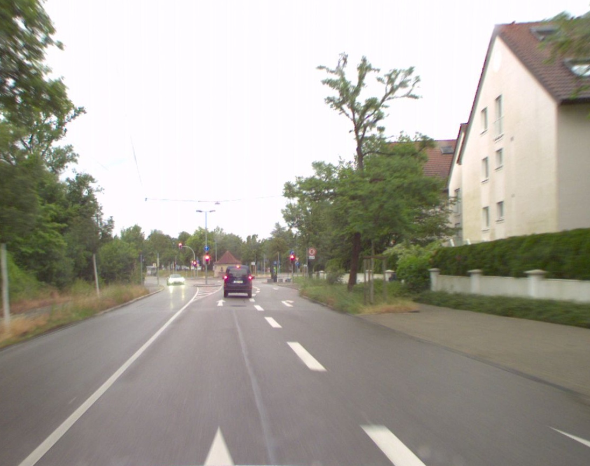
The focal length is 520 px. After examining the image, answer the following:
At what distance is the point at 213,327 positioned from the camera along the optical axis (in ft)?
43.5

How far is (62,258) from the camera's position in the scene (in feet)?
109

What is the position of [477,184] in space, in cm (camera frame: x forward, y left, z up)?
(3215, -1013, 260)

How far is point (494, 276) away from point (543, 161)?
684 centimetres

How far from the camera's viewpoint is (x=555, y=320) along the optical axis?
14982 mm

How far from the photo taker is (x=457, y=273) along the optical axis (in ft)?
75.7

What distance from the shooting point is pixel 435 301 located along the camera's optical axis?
2225cm

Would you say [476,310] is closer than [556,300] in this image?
No

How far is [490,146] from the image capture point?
30276 millimetres

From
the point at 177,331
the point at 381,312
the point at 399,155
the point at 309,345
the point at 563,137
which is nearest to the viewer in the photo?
the point at 309,345

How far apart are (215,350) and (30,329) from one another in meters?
6.34

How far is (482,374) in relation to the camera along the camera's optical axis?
7959 mm

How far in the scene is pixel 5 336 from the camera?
11468 millimetres

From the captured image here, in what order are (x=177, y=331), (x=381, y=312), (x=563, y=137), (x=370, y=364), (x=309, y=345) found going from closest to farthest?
(x=370, y=364) → (x=309, y=345) → (x=177, y=331) → (x=381, y=312) → (x=563, y=137)

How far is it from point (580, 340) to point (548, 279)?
245 inches

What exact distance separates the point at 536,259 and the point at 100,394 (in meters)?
15.3

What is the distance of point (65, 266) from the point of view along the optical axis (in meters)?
33.5

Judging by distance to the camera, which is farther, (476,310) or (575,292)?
(476,310)

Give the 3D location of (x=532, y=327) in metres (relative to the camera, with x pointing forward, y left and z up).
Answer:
(13.52, -5.60, -2.31)

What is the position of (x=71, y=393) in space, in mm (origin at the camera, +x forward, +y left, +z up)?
(5998, 2772, -1959)

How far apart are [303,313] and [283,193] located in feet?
23.8

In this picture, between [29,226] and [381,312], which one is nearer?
[29,226]

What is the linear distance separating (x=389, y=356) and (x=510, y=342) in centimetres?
322
